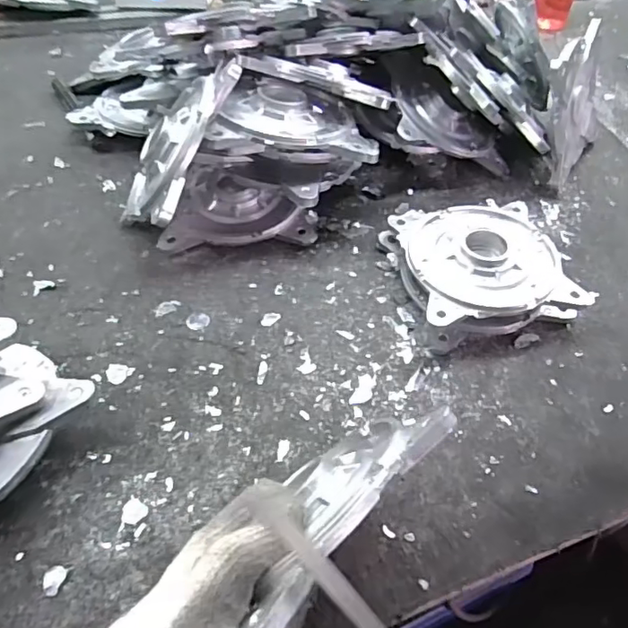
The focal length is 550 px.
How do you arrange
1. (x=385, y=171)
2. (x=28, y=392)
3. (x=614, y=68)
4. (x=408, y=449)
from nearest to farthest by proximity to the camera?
(x=408, y=449), (x=28, y=392), (x=385, y=171), (x=614, y=68)

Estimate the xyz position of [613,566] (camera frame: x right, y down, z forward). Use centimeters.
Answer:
(53.6, 45.1, 95.9)

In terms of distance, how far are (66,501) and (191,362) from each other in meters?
0.128

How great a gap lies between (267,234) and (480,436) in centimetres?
26.7

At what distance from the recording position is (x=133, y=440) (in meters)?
0.417

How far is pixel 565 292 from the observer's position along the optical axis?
0.458 meters

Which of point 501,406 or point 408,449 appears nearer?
point 408,449

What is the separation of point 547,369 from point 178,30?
0.434 meters

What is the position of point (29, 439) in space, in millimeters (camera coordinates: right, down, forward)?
(-180, 79, 377)

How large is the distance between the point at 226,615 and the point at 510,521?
0.227 meters

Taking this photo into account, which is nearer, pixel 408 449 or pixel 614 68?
pixel 408 449

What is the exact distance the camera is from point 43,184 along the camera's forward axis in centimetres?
57.4

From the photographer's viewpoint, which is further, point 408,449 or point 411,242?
point 411,242

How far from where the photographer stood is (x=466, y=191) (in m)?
0.591

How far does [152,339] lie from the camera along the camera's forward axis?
1.544 ft

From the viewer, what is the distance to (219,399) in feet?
1.440

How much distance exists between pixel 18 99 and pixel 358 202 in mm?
404

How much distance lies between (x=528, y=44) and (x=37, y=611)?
65.2 cm

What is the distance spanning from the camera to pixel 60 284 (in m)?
0.498

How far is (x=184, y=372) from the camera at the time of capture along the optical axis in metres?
0.453

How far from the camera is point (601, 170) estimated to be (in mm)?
614

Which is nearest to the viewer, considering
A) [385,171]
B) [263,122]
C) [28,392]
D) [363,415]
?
[28,392]

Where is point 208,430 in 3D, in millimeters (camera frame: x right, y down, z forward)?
(-76, 85, 423)
